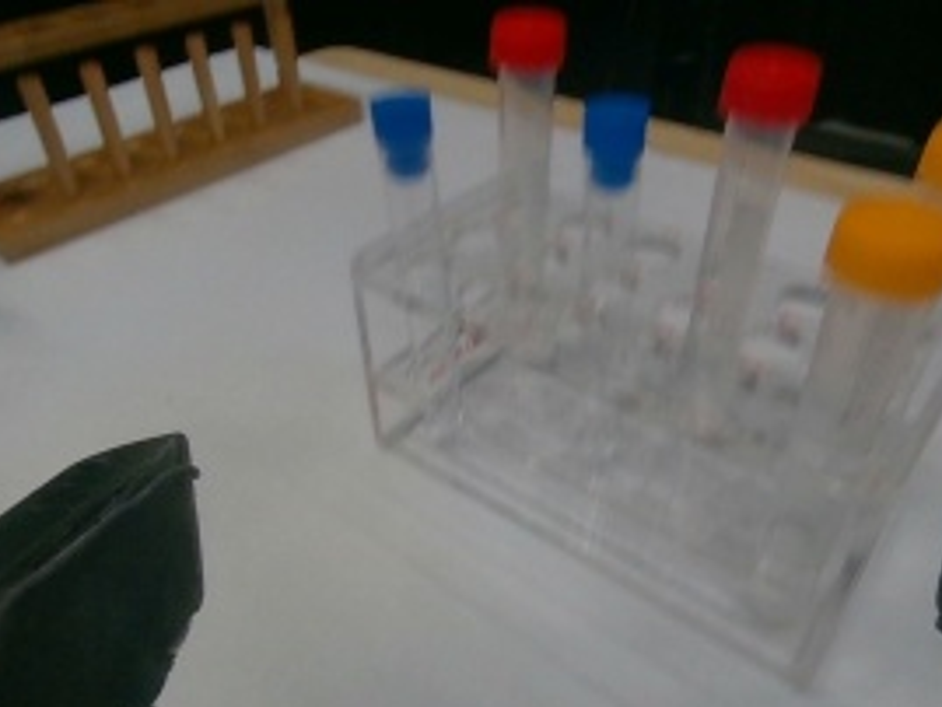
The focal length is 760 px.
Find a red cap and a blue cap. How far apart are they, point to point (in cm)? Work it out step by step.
Red cap: pixel (772, 85), depth ≈ 17.2 cm
Blue cap: pixel (618, 113), depth ≈ 18.4 cm
Difference across the image ≈ 3.3 cm
Depth difference = 18.4 − 17.2 = 1.2 cm
Total distance = √(difference across the image² + depth difference²) = √(3.3² + 1.2²) = 3.5 cm
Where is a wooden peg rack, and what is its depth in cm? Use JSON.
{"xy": [40, 208], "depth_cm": 38.4}
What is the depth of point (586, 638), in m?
0.21
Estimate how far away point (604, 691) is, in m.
0.20
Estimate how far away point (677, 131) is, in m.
0.53
